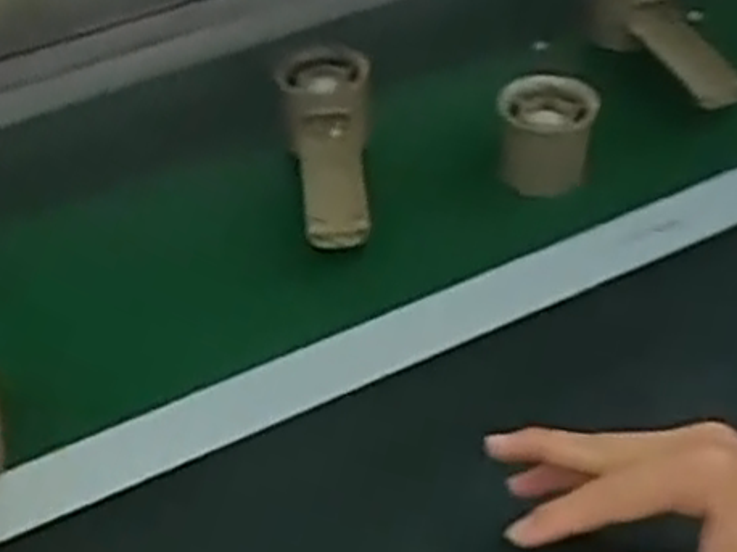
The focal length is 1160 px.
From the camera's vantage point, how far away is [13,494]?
0.55 metres

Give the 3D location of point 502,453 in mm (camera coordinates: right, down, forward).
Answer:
(55, 73, 478)

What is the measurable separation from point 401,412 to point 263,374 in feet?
0.24

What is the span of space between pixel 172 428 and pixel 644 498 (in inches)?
9.58

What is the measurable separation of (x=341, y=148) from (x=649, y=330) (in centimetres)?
21.3

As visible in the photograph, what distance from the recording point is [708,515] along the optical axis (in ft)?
1.42

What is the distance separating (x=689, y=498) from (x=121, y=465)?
27.3 centimetres

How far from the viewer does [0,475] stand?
1.815 ft

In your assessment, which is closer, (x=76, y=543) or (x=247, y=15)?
(x=76, y=543)

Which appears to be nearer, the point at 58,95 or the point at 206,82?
the point at 206,82

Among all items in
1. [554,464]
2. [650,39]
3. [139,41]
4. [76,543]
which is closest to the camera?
[554,464]

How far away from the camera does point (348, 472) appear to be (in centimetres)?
55.9

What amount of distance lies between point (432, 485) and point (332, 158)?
0.23 meters

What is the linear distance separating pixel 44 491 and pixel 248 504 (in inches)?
3.92

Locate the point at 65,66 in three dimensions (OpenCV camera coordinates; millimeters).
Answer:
(-233, -161, 887)

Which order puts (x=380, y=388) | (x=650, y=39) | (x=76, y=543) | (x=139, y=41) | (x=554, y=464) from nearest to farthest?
(x=554, y=464) → (x=76, y=543) → (x=380, y=388) → (x=650, y=39) → (x=139, y=41)

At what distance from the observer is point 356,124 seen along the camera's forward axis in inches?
27.84

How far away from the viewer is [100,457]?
1.848 feet

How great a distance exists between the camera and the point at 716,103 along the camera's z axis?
0.75 m

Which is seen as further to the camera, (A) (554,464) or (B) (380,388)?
(B) (380,388)

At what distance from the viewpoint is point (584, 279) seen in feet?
2.17

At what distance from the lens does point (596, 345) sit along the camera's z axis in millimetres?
605

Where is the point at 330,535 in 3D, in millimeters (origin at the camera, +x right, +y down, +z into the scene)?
(-18, 121, 539)
